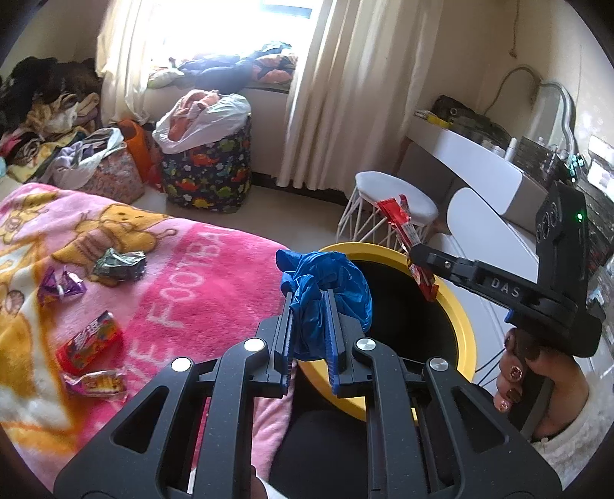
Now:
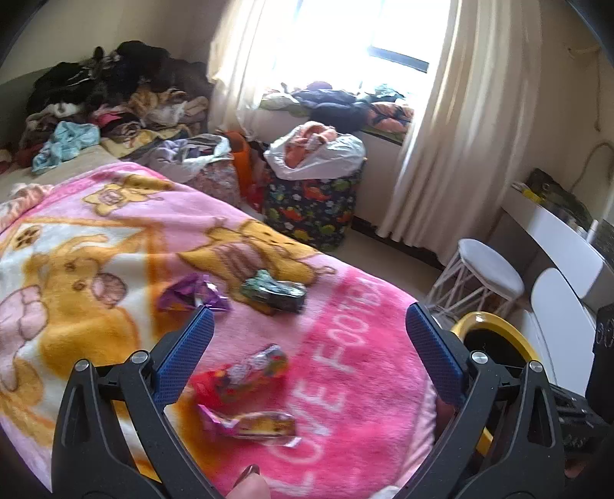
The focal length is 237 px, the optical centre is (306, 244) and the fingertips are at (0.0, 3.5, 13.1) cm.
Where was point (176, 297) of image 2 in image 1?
[47, 291]
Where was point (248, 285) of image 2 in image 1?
[97, 264]
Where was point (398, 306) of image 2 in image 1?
[240, 253]
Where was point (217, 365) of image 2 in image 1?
[72, 337]
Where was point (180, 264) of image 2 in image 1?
[52, 263]
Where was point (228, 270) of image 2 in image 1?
[84, 256]
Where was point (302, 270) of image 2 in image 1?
[144, 239]
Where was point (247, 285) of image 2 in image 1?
[96, 265]
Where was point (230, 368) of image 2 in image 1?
[75, 337]
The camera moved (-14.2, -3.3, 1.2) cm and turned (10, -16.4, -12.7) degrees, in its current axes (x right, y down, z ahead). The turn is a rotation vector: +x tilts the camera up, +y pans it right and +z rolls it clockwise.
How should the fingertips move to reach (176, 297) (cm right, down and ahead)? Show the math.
Same point in image 1: (47, 291)
Lens distortion: too large to triangulate
Depth by eye: about 21.6 cm
Right of the camera: about -13.6 cm
Down from the camera: about 5.5 cm
From the fingertips = (right, down, depth) - fingertips = (-13.6, 5.5, 21.6) - (0.0, 3.5, 13.1) = (-13.6, 2.0, 8.5) cm
If I closed now, would that point be between the fingertips? no
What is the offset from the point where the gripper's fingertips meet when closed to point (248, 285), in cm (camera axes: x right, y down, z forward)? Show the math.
Same point in image 1: (97, 264)
Lens distortion: too large to triangulate
Depth by eye: about 28.2 cm
Right of the camera: about -7.1 cm
Down from the camera: about 5.0 cm
From the fingertips = (right, down, depth) - fingertips = (-7.1, 5.0, 28.2) - (0.0, 3.5, 13.1) = (-7.1, 1.5, 15.1) cm
If I closed now, would that point be between the fingertips? no
